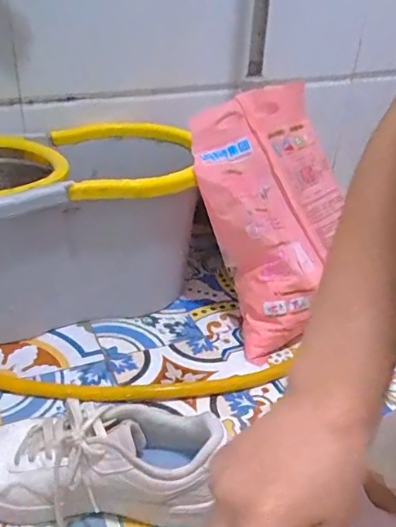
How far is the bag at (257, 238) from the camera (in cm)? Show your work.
Edges: (234, 96), (300, 336)
Real size ≈ 34.9 cm
Size in pixels = √((300 − 234)² + (336 − 96)²) = 249 px
Focal length ≈ 510 px
Distance from the camera = focal length × real size ÷ size in pixels = 510 × 34.9 ÷ 249 = 71.5 cm
